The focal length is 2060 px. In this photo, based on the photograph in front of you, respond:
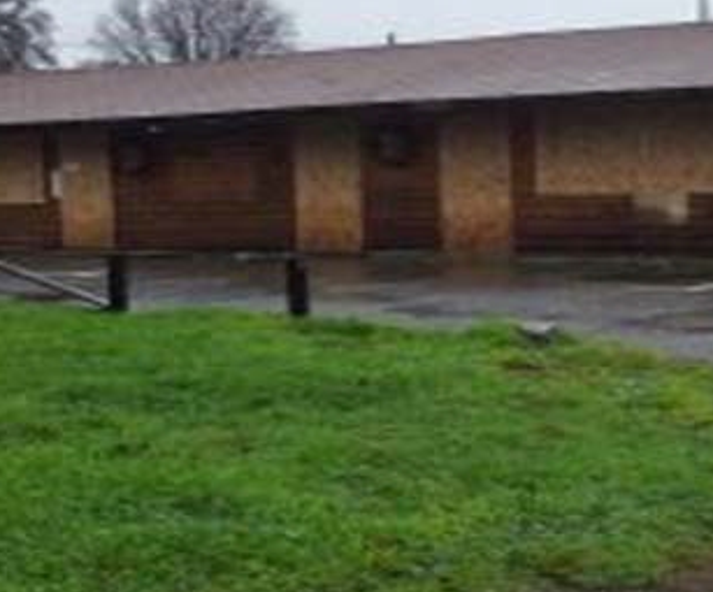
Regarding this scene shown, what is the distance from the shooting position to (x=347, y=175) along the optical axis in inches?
1267

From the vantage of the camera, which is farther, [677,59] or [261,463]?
[677,59]

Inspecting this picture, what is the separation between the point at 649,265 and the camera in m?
27.5

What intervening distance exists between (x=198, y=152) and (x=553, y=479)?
82.7 ft

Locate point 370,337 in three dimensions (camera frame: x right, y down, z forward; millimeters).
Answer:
(105, 316, 15567)

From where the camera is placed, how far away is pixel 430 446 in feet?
32.9

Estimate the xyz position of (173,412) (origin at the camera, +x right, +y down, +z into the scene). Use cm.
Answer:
(-101, 64, 1130)

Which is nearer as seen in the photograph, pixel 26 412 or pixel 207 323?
pixel 26 412

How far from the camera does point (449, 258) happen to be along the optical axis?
3029 centimetres

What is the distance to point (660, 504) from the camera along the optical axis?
29.0 feet

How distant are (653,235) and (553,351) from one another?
14375 millimetres

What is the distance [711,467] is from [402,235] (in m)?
21.9

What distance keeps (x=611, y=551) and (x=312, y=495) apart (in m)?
1.40

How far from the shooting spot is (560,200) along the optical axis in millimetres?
29803

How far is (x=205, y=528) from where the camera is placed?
26.2 feet

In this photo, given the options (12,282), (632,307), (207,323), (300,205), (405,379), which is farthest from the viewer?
(300,205)

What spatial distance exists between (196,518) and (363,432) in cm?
225

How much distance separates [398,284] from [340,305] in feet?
10.4

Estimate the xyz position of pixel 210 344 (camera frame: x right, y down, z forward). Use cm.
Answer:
(-100, 33, 1415)

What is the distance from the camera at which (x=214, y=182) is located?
33876 millimetres

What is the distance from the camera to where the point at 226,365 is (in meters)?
12.8

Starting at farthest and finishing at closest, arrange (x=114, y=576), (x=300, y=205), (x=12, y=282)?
(x=300, y=205) → (x=12, y=282) → (x=114, y=576)

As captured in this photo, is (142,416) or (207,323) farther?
(207,323)
